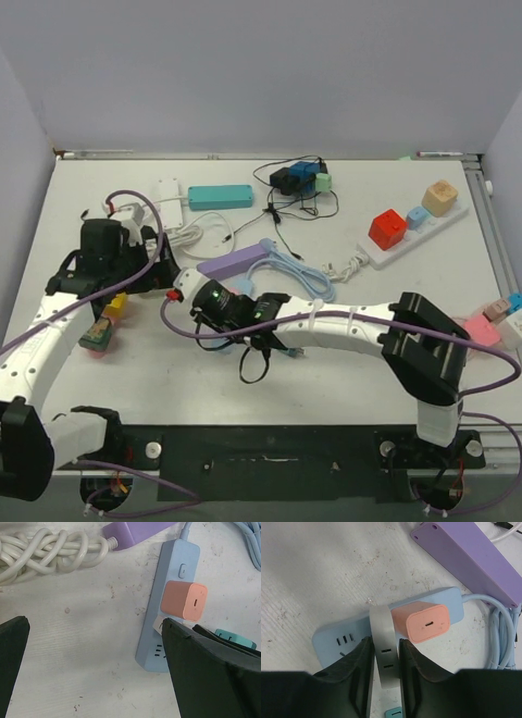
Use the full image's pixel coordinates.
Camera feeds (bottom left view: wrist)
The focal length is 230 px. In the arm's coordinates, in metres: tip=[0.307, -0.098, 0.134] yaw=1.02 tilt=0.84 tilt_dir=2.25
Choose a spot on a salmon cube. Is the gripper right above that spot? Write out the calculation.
Salmon cube: pixel (183, 600)
Spot straight below the gripper: (61, 599)
Gap right in the image: about 0.121 m
Gap up in the image: about 0.002 m
Image right, in the arm's axes = (cos(yaw), sin(yaw)) = (cos(1.02), sin(1.02)) = (0.523, 0.852)
Image up, in the arm's axes = (-sin(yaw), cos(yaw)) = (-0.852, 0.523)
Move = gap right * image right + gap up * image up = 0.121 * (0.523, 0.852) + 0.002 * (-0.852, 0.523) = (0.062, 0.104) m
New position = tip + move = (0.307, -0.098) + (0.062, 0.104) = (0.369, 0.006) m
Length of the move = sqrt(0.062^2 + 0.104^2) = 0.121 m
Lined up (within 0.02 m)? 0.121 >= 0.02, so no
